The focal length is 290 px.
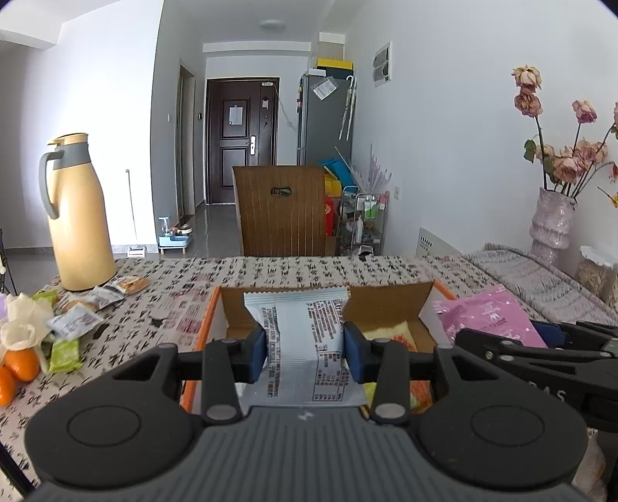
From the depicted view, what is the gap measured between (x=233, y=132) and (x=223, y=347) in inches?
186.34

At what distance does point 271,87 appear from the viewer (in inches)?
157.89

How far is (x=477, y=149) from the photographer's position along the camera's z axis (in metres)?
1.031

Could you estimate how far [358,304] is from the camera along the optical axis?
410 mm

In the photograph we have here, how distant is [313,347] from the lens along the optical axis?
124 millimetres

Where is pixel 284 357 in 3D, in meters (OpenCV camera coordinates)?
(-0.010, 0.044, 0.123)

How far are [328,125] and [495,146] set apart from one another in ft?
7.049

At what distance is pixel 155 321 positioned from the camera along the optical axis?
39.7cm

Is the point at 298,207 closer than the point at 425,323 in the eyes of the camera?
No

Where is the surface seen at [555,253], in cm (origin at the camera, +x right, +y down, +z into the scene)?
(67.9, -1.1, 57.2)

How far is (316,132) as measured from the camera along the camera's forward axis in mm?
2799

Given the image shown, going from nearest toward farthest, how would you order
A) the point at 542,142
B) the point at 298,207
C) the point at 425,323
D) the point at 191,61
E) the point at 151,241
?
the point at 425,323 → the point at 542,142 → the point at 298,207 → the point at 151,241 → the point at 191,61

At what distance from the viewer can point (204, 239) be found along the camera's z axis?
9.771ft

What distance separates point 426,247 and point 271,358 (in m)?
1.556

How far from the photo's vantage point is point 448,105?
1186 millimetres

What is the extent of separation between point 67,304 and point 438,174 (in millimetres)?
1583

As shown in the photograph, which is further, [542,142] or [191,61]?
[191,61]

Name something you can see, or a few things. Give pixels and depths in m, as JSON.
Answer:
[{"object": "table", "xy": [301, 270], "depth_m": 0.602}, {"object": "yellow thermos", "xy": [75, 216], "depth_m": 0.409}, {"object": "open cardboard box", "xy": [386, 301], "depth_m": 0.414}, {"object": "white packet", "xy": [303, 347], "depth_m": 0.124}]
